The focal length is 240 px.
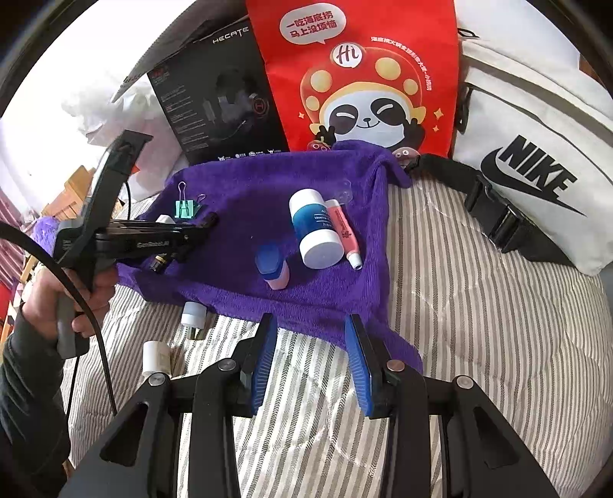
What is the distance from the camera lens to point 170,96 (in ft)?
0.851

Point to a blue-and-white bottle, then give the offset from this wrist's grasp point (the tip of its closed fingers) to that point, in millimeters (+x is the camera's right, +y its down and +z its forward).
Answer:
[316, 227], offset (3, -63, 63)

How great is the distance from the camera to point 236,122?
11.75 inches

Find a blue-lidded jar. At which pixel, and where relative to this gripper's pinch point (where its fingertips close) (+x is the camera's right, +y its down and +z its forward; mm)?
(272, 266), offset (-31, -32, 52)

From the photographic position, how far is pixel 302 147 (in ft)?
0.977

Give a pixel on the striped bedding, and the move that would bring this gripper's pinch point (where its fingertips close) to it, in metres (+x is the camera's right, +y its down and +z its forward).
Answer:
(478, 305), offset (0.141, 0.002, 0.032)

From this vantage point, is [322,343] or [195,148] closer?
[322,343]

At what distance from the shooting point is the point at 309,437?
0.434 feet

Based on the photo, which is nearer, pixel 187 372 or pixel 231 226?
pixel 187 372

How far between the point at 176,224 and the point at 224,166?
0.408 ft

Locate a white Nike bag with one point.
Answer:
(536, 153)

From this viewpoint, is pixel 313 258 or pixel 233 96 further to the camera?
pixel 233 96

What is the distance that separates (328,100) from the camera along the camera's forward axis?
0.766ft

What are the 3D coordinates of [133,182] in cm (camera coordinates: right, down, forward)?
(-34.4, -15.1, 34.1)

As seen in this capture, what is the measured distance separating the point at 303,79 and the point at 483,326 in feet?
1.033

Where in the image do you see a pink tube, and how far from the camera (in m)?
[345, 230], 0.215 m

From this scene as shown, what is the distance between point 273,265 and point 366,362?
117 mm

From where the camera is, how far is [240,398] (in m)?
0.065

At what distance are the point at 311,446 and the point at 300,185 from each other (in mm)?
278

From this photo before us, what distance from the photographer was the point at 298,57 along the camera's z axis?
19.6 centimetres

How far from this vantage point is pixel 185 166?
0.395m

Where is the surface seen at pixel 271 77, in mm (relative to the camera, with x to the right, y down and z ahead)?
(-50, -225, 224)
